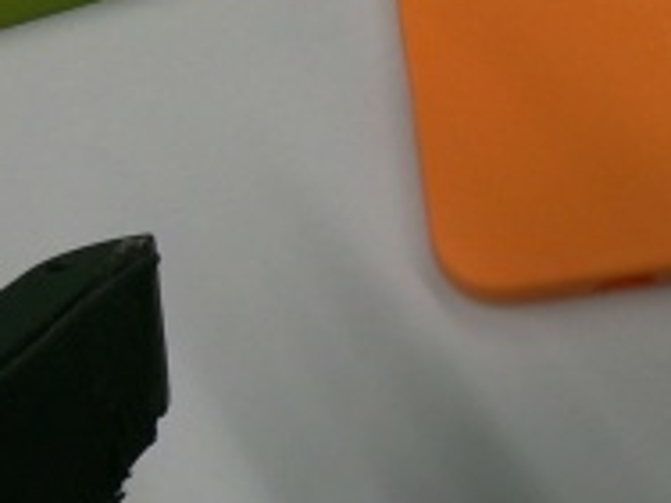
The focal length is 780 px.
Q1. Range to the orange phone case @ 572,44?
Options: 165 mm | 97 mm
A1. 165 mm

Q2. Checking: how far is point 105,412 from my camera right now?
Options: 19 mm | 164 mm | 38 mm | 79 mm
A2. 79 mm

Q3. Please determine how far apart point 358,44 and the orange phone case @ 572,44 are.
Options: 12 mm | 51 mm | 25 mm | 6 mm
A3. 51 mm

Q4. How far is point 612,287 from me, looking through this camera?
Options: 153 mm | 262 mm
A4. 153 mm

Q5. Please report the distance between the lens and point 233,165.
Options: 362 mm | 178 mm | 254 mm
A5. 178 mm

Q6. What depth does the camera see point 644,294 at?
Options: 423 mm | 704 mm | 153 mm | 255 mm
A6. 153 mm

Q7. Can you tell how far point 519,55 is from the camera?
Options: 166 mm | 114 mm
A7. 166 mm

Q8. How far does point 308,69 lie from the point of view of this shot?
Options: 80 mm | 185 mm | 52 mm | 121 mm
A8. 185 mm

